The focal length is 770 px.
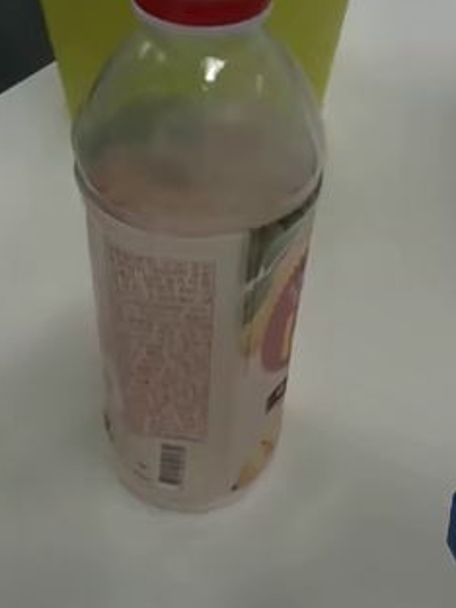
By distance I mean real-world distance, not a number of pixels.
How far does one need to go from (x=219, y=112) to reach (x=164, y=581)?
0.571ft

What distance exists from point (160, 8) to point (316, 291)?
0.224 metres

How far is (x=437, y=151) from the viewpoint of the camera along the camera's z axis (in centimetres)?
45.2

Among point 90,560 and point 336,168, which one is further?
point 336,168

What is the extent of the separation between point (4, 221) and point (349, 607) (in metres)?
0.254

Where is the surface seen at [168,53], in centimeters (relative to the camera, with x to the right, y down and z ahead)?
(-1.4, -5.7, 17.2)

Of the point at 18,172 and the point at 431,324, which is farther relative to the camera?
the point at 18,172

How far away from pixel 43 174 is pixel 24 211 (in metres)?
0.033

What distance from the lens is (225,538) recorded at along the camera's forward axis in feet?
0.935

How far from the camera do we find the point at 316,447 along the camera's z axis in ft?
1.029

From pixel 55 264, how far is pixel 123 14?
124 mm

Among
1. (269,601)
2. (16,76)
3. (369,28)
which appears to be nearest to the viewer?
(269,601)

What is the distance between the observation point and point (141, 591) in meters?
0.270

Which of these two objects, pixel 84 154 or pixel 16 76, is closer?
pixel 84 154

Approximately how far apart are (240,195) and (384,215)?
241mm

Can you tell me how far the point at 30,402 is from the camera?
32.2cm

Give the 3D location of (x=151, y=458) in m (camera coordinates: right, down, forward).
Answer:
(-0.027, 0.054, 0.268)

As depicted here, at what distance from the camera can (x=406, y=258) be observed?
0.391 m

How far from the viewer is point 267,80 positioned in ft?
0.591

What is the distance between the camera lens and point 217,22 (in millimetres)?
165

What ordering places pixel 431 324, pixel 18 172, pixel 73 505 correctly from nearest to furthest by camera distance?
pixel 73 505 < pixel 431 324 < pixel 18 172

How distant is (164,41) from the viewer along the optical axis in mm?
171

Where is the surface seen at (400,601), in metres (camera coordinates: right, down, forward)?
(0.060, 0.104, 0.273)
